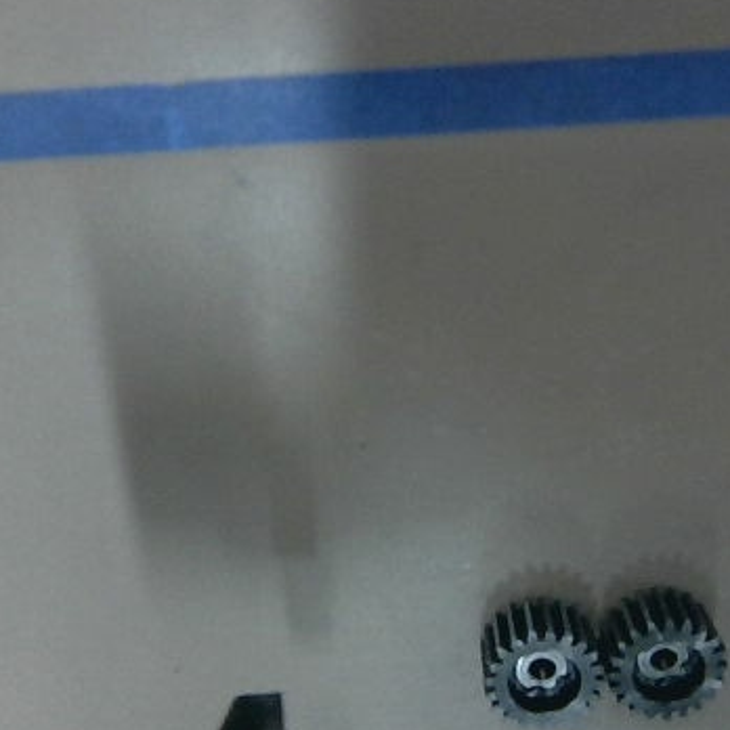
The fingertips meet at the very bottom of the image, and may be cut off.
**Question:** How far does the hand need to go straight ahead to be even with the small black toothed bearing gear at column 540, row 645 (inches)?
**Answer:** 0.7 inches

